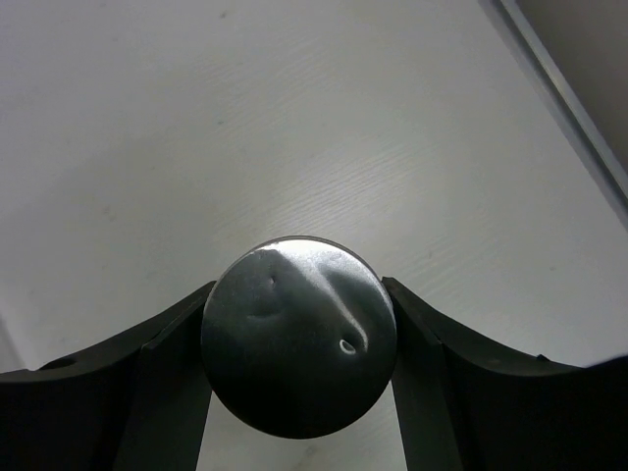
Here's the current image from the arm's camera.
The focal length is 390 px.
The z-distance from the camera to point (198, 63) is 30.0 cm.
The z-distance from the camera to point (399, 379) is 11.6 cm.
The direct distance between point (206, 28) and point (397, 123) works out to 16.9 cm.
In this photo, of point (485, 149) and point (322, 434), the one closer to the camera is point (322, 434).
The z-distance from the camera to point (463, 125) is 29.9 cm.
Point (206, 28) has a depth from the camera of 30.4 cm.
The z-distance from the camera to point (397, 123) is 29.8 cm.
Point (485, 149) and point (399, 379) sit about 23.7 cm from each other.
